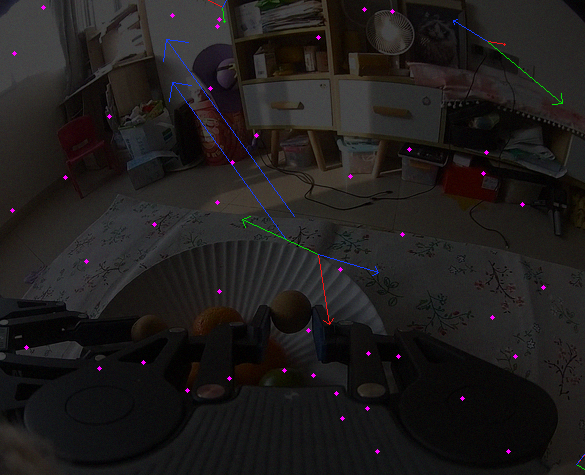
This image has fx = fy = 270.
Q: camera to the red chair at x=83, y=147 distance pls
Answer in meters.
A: 1.390 m
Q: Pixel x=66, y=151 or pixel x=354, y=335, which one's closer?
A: pixel x=354, y=335
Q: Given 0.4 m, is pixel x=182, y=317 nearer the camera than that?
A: yep
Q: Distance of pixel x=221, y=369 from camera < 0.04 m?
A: nope
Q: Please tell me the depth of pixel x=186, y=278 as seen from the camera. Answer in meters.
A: 0.206 m
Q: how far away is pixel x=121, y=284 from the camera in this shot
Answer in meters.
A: 0.247 m
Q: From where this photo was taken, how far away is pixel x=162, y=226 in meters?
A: 0.325 m
